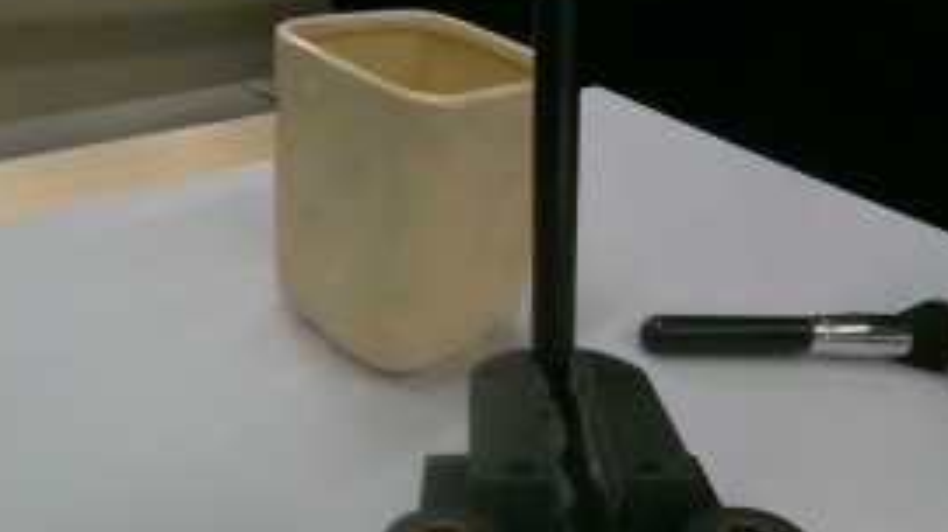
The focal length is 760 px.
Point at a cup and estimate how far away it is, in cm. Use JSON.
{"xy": [407, 194], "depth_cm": 23.5}
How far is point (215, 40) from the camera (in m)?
1.526
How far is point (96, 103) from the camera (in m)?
1.420
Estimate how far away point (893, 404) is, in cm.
32.8
